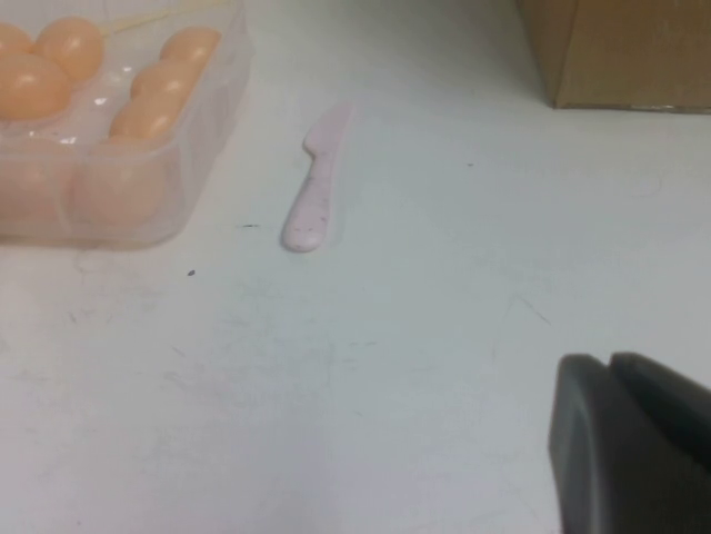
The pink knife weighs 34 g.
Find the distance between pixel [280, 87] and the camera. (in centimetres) ~49 centimeters
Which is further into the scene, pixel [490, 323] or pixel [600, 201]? pixel [600, 201]
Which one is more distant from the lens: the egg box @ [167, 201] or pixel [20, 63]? pixel [20, 63]
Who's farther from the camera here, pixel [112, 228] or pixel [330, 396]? pixel [112, 228]
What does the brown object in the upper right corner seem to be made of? Cardboard
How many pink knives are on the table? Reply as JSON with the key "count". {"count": 1}
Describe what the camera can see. A pale, scuffed tabletop holds a small pink plastic knife near the top middle. A clear container of orange-brown eggs sits at the upper left, and part of a brown cardboard box shows at the upper right. A dark gripper part is visible at the lower right.
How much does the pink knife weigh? The pink knife weighs 34 g.
